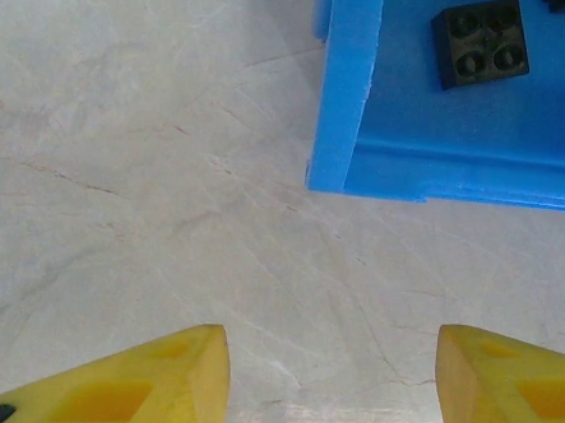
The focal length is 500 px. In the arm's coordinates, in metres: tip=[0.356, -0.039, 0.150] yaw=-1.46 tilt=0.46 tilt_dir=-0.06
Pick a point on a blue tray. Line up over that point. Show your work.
Blue tray: pixel (355, 33)
Where the gripper would land: (305, 243)
Error right in the picture ≈ 0.007 m
Error up in the picture ≈ 0.064 m
Picture right, in the arm's axes = (cos(yaw), sin(yaw)) = (cos(-1.46), sin(-1.46)) = (0.111, -0.994)
Picture up, in the arm's axes = (-sin(yaw), cos(yaw)) = (0.994, 0.111)
Move = error right · picture right + error up · picture up = 0.007 · (0.111, -0.994) + 0.064 · (0.994, 0.111) = (0.064, 0.000) m
Goal = tip + move = (0.356, -0.039) + (0.064, 0.000) = (0.420, -0.039) m
Length of the move = √(0.064² + 0.000²) = 0.064 m
Lined up before the move (within 0.02 m)? 0.064 ≥ 0.02, so no
